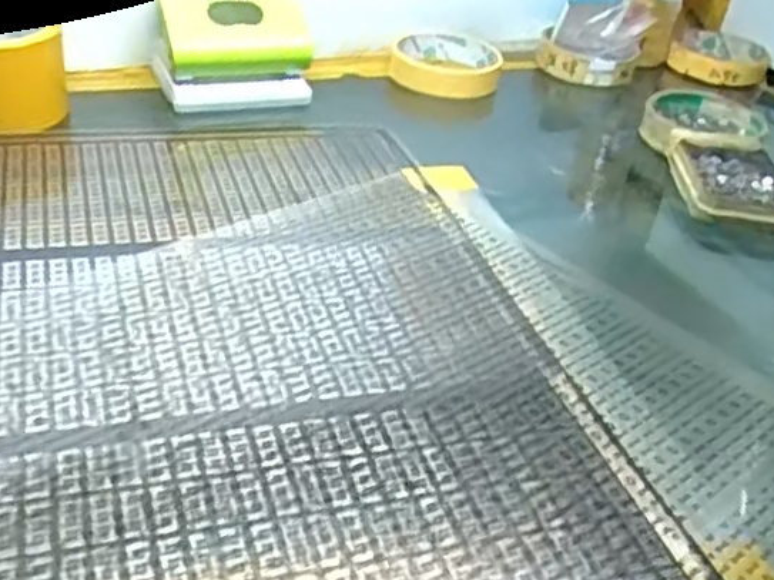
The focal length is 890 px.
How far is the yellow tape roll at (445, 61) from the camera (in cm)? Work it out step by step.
Opposite edges: (389, 59), (502, 70)
Physical span ≈ 9.1 cm
Apparent span = sqrt((502 - 389)^2 + (70 - 59)^2) = 114 px
Distance from the camera = focal length * physical span / apparent span = 890 * 9.1 / 114 = 71.0 cm
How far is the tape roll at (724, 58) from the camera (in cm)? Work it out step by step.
Opposite edges: (669, 49), (767, 69)
Physical span ≈ 8.8 cm
Apparent span = sqrt((767 - 669)^2 + (69 - 49)^2) = 100 px
Distance from the camera = focal length * physical span / apparent span = 890 * 8.8 / 100 = 78.3 cm
